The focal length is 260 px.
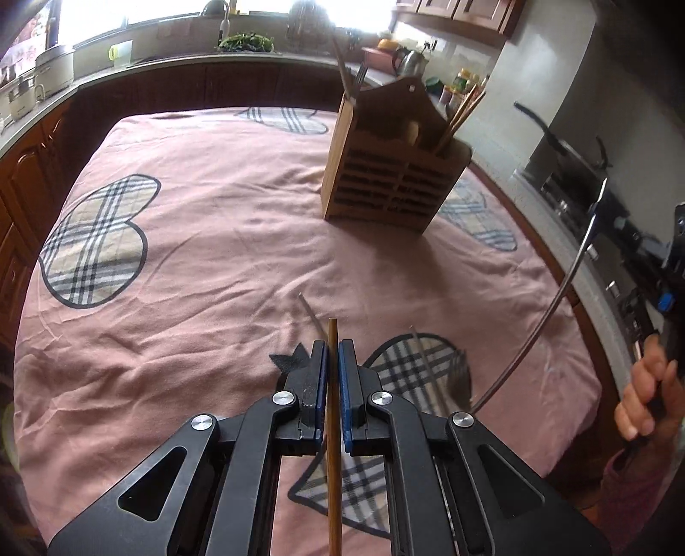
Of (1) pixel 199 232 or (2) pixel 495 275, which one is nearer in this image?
(1) pixel 199 232

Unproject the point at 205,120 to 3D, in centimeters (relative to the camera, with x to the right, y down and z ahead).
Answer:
(-24.5, -31.7, 41.1)

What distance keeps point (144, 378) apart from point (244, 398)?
0.264ft

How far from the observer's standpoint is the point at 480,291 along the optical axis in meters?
0.30

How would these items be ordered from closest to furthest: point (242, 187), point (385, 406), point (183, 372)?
point (385, 406) → point (183, 372) → point (242, 187)

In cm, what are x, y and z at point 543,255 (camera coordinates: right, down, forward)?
(45.8, -5.3, 42.9)

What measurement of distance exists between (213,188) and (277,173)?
9.2cm

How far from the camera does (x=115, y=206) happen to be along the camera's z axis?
0.24m

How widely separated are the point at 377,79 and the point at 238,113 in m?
0.84

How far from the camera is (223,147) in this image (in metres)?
0.36

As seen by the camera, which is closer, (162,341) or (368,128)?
(162,341)

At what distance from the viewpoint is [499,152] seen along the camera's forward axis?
0.67m

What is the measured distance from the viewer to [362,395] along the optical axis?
84mm

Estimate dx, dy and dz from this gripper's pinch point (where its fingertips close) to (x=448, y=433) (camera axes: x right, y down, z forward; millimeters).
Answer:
(37, 12, -65)

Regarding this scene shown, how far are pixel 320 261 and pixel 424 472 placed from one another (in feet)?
0.75

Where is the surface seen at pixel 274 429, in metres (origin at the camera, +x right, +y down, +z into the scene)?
(-0.016, 0.044, 0.068)

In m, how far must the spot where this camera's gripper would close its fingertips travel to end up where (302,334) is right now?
0.09

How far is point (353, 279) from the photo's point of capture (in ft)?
0.86

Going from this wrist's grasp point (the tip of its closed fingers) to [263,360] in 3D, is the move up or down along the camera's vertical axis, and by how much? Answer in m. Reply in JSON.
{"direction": "down", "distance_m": 0.026}

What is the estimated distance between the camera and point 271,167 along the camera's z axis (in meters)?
0.34

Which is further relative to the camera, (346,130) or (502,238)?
(502,238)

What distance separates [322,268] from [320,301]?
3.8 cm

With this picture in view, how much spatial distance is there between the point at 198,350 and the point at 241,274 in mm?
81

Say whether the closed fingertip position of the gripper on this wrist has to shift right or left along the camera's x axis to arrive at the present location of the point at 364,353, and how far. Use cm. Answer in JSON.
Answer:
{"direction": "right", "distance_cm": 3.0}

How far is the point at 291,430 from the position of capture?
0.07 meters

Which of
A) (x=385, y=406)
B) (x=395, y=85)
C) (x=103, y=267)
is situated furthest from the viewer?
(x=395, y=85)

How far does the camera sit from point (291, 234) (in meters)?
0.28
